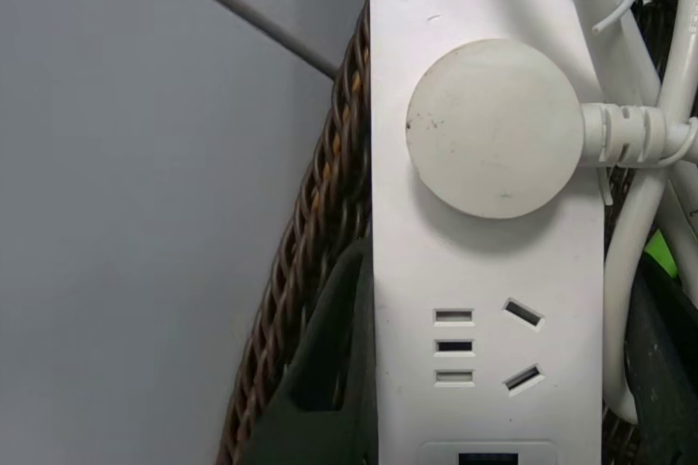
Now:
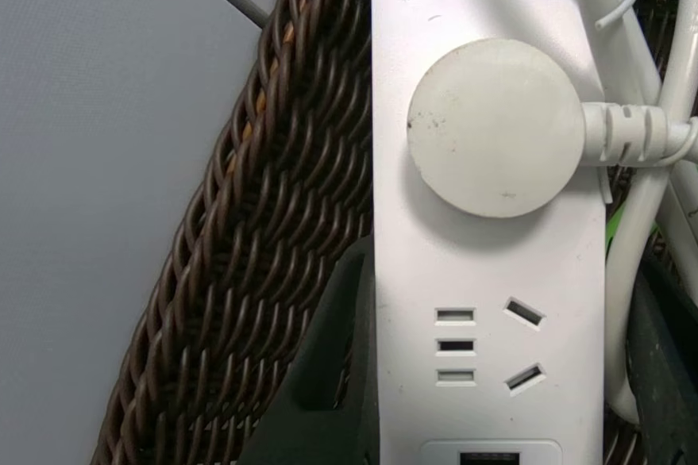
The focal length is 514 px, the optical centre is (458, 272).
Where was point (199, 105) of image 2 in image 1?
[286, 153]
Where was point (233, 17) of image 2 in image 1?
[310, 74]
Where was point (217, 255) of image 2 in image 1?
[309, 281]
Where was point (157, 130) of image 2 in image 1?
[254, 177]
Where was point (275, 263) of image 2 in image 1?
hidden
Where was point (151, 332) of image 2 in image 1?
[257, 350]
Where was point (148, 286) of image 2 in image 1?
[252, 310]
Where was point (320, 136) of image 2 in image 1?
hidden
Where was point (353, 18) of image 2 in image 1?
hidden
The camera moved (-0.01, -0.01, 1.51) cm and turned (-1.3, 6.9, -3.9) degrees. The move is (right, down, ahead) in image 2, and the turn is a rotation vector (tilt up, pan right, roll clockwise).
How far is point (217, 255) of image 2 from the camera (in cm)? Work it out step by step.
Same point in image 1: (309, 281)
Lens distortion: small
Without the rotation = (309, 281) rotated by (1.3, -6.9, 3.9) degrees = (239, 257)
Parallax in x = 239 − 217 = 22 px
Pixels from centre = 239 − 458 = -219 px
Depth = (focal length × move right − pixels from centre × move ahead) ÷ parallax = (514 × (-0.01) − (-219) × 1.51) ÷ 22 = (-5.14 − (-330.69)) ÷ 22 = 325.55 ÷ 22 = 14.8 cm
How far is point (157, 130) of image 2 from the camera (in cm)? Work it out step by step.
Same point in image 1: (254, 177)
Lens distortion: small
Without the rotation = (254, 177) rotated by (1.3, -6.9, 3.9) degrees = (185, 142)
Parallax in x = 185 − 157 = 28 px
Pixels from centre = 185 − 458 = -273 px
Depth = (focal length × move right − pixels from centre × move ahead) ÷ parallax = (514 × (-0.01) − (-273) × 1.51) ÷ 28 = (-5.14 − (-412.23)) ÷ 28 = 407.09 ÷ 28 = 14.5 cm
